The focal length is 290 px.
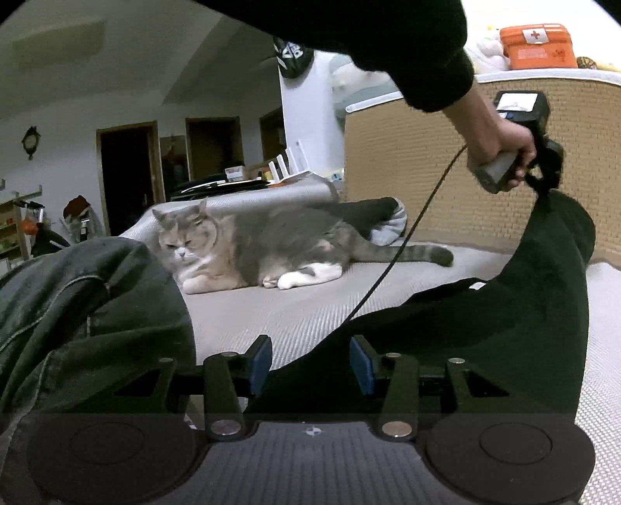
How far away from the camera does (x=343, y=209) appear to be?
2.344 ft

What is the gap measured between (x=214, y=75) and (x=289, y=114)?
2598mm

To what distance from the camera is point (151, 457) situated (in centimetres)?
4.2

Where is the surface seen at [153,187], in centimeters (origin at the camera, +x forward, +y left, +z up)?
(296.7, 185.0, 103.8)

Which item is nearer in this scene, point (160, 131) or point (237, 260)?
point (237, 260)

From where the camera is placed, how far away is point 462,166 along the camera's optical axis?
1.858 feet

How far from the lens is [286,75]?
94.1 cm

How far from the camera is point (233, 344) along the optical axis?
1.112 ft

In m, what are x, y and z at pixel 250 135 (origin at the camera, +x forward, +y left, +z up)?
(3.251, 0.740, 1.738)

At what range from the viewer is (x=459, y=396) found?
6.5cm

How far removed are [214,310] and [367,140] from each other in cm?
62.7

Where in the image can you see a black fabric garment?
(505, 311)

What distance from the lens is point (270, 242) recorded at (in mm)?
531

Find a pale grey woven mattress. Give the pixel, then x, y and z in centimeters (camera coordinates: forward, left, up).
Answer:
(295, 307), at (43.0, 2.1, -4.7)

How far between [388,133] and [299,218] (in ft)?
1.260

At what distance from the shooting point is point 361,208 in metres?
0.710

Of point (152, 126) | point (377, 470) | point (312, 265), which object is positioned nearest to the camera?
point (377, 470)

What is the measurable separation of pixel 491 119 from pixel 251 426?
338 mm

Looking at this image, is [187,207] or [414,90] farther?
[187,207]
